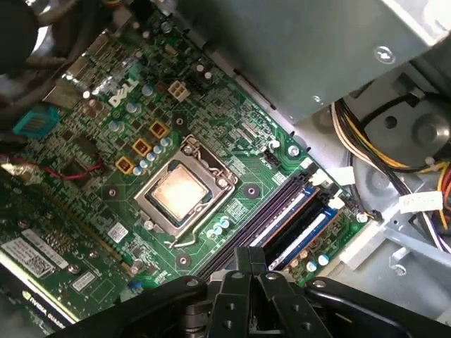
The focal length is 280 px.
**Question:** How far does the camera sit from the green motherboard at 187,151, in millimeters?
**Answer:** 209 mm.

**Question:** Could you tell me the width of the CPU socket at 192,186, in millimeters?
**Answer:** 68 mm.

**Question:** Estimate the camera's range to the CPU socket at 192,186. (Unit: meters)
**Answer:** 0.206 m.

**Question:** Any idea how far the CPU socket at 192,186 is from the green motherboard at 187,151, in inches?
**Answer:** 1.0 in.

